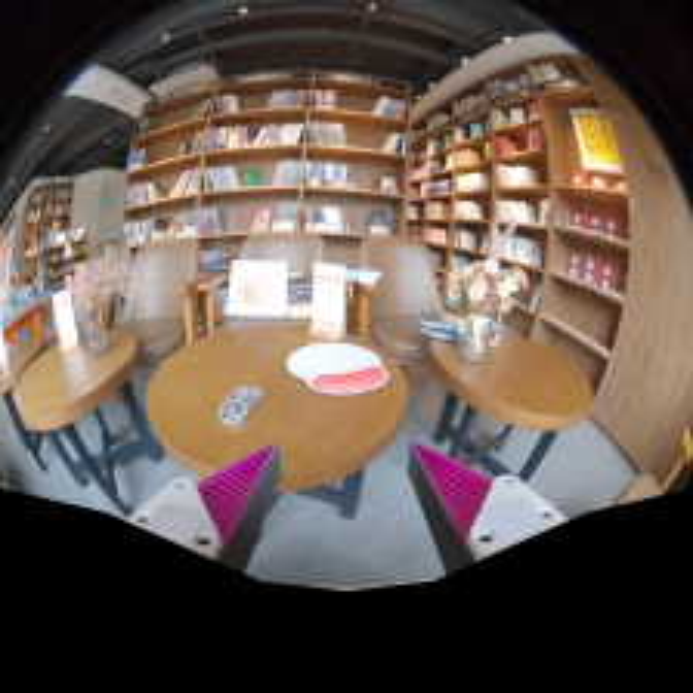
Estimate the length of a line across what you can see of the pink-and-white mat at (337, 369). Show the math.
Actual span ~ 22.6 cm
Edge pixels: (289, 369), (385, 369)
Apparent span = 385 - 289 = 96 px
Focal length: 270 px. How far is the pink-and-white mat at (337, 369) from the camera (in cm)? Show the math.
Distance = focal length * actual span / apparent span = 270 * 22.6 / 96 = 63.6 cm
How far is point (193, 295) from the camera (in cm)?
104.5
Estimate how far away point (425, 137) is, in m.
3.173
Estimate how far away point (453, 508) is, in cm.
8.6
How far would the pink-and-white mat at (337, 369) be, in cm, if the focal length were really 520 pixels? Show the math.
Distance = focal length * actual span / apparent span = 520 * 22.6 / 96 = 122.4 cm
